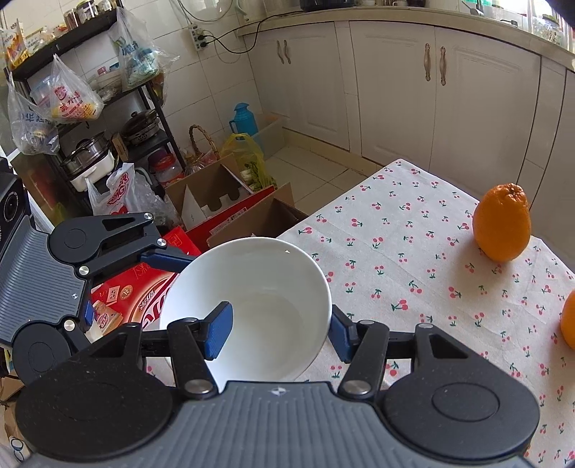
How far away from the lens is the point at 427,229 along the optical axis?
0.306m

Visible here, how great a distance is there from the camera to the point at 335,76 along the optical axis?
104.0 centimetres

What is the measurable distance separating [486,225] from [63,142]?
1741 millimetres

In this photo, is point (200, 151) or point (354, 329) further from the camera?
point (200, 151)

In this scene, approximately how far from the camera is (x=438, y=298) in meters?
0.244

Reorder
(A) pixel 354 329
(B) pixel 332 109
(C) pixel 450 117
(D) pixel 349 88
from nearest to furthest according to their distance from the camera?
(A) pixel 354 329, (C) pixel 450 117, (D) pixel 349 88, (B) pixel 332 109

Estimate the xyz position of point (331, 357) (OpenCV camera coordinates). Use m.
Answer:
(0.049, 0.103, 0.233)

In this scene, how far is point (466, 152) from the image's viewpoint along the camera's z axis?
2.476 feet

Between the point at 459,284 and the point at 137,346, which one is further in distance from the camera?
the point at 459,284

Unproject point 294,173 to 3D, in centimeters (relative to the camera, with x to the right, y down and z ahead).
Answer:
(9.0, -41.3, 146.7)

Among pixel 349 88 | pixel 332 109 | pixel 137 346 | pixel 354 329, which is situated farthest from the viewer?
pixel 332 109

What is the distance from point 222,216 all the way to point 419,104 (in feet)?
2.706

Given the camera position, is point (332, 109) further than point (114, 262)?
Yes

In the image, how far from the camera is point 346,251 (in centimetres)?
31.1

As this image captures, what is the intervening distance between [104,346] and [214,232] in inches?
27.56

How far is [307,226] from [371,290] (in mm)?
125

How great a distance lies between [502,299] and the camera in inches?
8.61

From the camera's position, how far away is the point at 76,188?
0.958m

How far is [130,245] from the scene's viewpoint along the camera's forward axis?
0.168 meters

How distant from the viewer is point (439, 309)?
23.6cm

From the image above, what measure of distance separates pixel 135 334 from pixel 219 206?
3.436 feet

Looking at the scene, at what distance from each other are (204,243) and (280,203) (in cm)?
24.7

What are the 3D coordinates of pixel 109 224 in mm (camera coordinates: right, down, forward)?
(-129, -17, 174)
